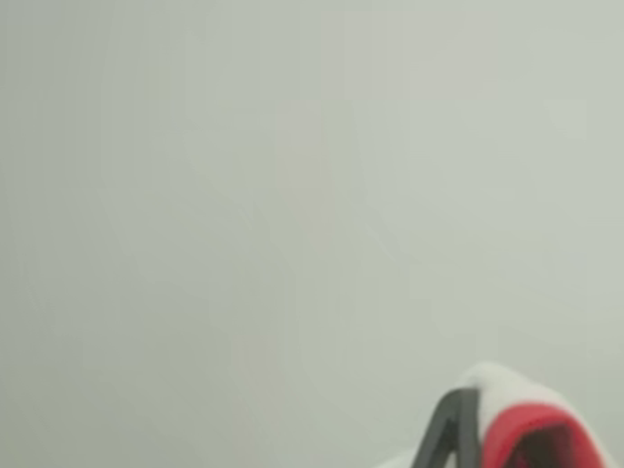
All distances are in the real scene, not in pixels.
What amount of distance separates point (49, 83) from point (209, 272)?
20.4cm

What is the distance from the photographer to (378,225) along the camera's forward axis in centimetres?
66.9

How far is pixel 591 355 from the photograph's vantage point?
0.667 meters

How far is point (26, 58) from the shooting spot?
684 mm

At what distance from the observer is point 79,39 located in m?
0.675

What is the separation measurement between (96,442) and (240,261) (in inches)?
9.64

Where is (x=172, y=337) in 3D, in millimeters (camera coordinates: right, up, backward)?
(-132, -103, -710)

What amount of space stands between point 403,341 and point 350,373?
6.4cm

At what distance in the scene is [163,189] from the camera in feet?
2.257

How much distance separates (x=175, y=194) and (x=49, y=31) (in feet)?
0.534

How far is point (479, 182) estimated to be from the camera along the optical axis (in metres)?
0.650

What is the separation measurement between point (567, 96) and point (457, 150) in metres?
0.115

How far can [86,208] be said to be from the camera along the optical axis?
0.699 meters

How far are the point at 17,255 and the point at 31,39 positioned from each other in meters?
0.190

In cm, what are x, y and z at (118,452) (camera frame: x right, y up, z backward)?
(-19.7, -22.6, -73.8)

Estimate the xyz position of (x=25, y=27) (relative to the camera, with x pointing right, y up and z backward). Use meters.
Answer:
(-0.231, 0.168, -0.679)

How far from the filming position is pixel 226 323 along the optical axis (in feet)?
2.305

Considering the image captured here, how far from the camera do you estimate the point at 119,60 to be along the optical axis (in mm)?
673
